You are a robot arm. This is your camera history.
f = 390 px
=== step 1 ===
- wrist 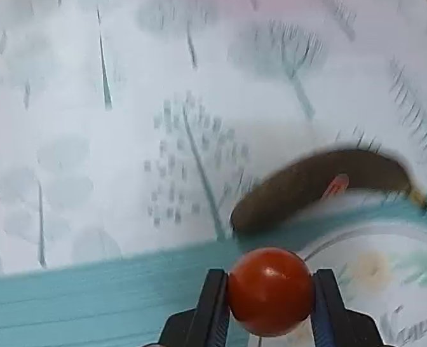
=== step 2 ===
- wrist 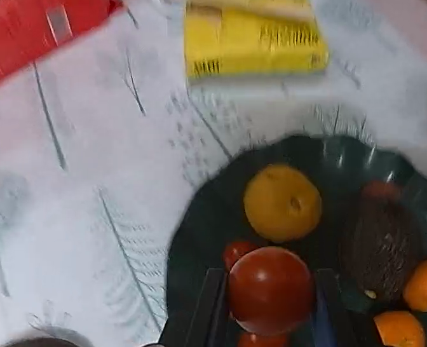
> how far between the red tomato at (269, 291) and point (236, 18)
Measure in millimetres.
291 mm
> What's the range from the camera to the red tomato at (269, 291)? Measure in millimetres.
101 mm
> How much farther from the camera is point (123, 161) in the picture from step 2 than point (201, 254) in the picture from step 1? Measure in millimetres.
84 mm
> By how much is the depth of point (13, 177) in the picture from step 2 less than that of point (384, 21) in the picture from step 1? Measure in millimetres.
55 mm
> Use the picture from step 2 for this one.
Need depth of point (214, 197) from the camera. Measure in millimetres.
289 mm
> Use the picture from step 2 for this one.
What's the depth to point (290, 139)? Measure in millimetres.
310 mm
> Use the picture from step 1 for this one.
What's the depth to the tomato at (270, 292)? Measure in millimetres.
102 mm
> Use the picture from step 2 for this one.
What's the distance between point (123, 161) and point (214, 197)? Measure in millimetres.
97 mm
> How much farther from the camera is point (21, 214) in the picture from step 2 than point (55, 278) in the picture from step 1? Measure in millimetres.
72 mm
